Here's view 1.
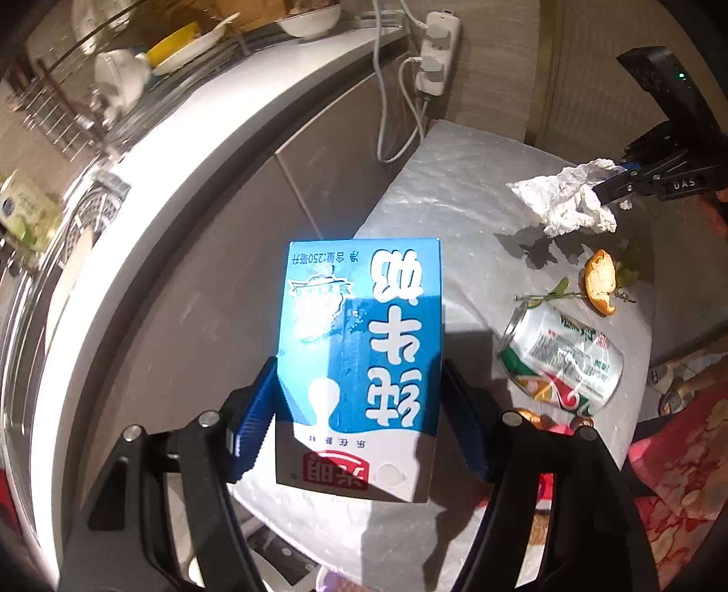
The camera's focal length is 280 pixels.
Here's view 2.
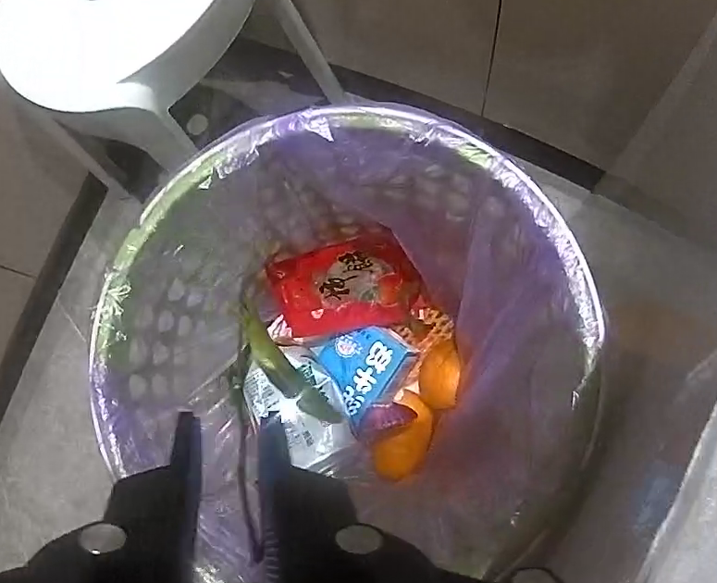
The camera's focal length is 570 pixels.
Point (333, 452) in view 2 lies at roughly 16.2 inches from the camera.
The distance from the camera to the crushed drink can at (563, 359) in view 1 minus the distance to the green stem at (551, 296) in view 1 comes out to -2.7 inches.
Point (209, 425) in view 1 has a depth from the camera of 2.6 inches.
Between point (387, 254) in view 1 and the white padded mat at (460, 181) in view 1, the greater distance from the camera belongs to the white padded mat at (460, 181) in view 1.
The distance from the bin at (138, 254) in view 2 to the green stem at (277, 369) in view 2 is 6.9 inches.
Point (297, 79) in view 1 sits 9.2 inches from the camera.
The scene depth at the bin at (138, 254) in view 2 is 11.5 inches.
